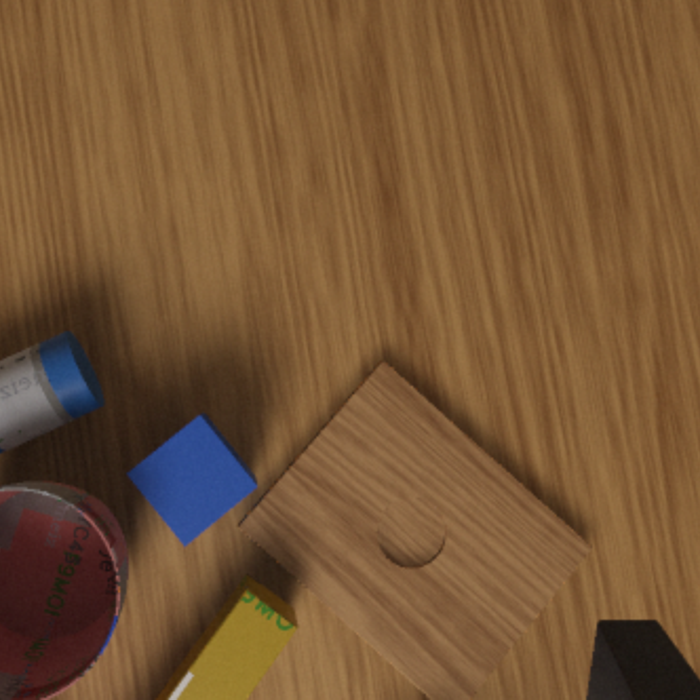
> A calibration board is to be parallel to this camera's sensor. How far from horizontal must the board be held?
8°
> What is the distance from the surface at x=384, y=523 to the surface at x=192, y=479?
11 centimeters
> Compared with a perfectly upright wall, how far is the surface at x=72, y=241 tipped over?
90°
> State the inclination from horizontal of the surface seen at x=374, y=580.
0°
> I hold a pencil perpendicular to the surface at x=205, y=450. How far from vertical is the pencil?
0°
